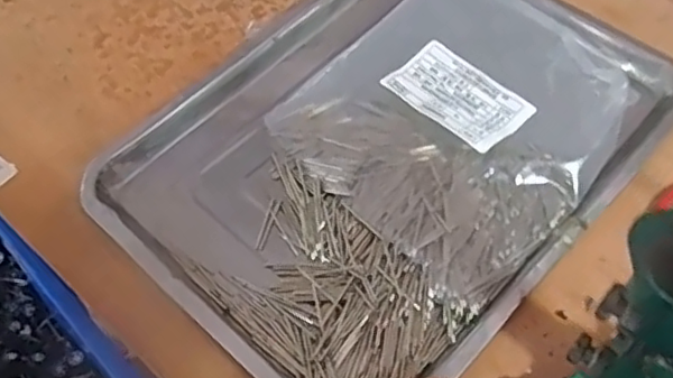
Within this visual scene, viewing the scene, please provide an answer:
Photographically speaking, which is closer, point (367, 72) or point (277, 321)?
point (277, 321)

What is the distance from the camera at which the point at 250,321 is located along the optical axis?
1.465ft

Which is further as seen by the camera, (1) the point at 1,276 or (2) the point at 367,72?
(1) the point at 1,276

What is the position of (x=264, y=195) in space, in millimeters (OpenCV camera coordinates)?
(-51, 5, 499)

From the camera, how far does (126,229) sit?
0.478m

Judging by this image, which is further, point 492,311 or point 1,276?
point 1,276

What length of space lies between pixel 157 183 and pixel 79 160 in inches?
2.41

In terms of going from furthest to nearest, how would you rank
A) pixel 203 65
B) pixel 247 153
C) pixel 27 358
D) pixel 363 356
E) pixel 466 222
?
pixel 27 358 > pixel 203 65 > pixel 247 153 > pixel 466 222 > pixel 363 356

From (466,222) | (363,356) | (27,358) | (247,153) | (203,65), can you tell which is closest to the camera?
(363,356)

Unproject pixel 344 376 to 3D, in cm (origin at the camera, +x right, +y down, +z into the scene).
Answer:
(0.5, 11.0, 42.0)

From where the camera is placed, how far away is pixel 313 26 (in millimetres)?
583

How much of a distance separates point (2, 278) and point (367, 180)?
531mm

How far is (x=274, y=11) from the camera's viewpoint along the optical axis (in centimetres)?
61.9

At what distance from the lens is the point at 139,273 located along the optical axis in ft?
1.542

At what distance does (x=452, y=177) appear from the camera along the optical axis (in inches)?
19.50

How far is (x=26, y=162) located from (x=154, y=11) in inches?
7.16

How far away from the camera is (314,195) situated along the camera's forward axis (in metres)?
0.493

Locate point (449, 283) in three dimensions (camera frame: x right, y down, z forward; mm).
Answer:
(71, 59, 449)

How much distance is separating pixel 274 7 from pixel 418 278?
0.974 ft

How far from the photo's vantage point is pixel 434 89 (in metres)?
0.522

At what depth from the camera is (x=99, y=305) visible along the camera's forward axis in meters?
0.480

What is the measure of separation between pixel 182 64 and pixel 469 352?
329 millimetres

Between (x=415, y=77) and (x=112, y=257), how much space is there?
25.3 centimetres
